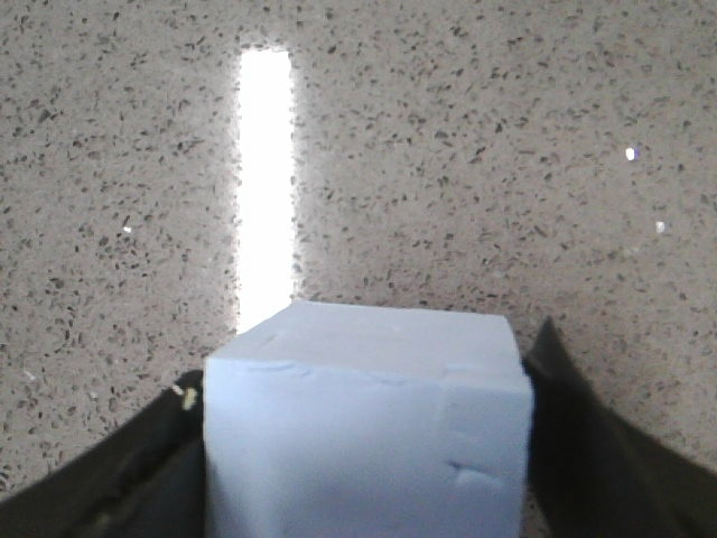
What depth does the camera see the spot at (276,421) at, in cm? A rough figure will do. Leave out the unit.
9
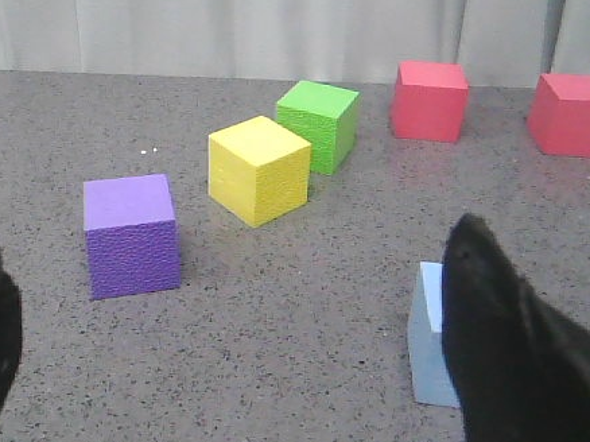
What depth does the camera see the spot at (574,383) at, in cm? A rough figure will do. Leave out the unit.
8
